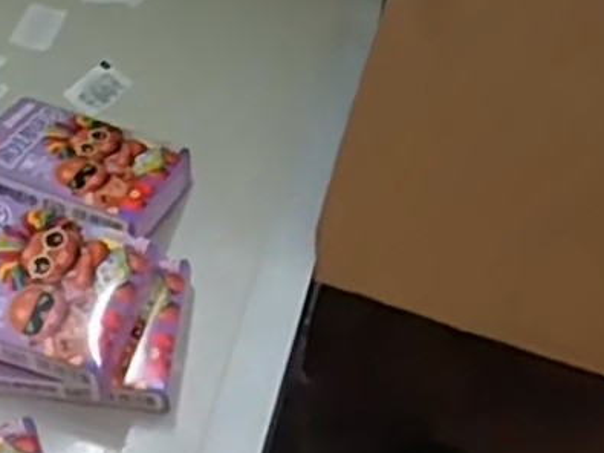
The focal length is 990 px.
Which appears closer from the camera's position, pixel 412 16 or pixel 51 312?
pixel 51 312

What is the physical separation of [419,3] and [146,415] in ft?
0.723

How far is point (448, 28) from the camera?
45.6cm

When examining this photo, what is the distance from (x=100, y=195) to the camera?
1.428 feet

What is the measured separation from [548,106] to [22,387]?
25.0cm

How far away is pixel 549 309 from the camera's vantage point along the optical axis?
0.450m

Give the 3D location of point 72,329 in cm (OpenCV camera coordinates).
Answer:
(-9.2, 4.2, 39.2)

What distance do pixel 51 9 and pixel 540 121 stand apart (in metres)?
0.267

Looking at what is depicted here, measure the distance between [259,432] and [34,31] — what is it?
257 mm

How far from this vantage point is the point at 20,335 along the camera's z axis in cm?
39.0

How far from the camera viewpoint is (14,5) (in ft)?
1.794

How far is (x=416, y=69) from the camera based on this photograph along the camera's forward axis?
480 millimetres

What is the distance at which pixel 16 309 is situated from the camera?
0.393 metres

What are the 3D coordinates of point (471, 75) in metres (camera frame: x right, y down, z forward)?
(0.073, -0.066, 0.456)

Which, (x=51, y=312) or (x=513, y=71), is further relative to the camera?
(x=513, y=71)

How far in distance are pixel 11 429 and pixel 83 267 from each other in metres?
0.073

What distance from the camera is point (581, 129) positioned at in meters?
0.425

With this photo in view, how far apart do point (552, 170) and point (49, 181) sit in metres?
0.217

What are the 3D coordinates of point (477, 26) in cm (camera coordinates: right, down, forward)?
(7.3, -8.5, 44.4)

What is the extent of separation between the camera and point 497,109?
0.452 meters
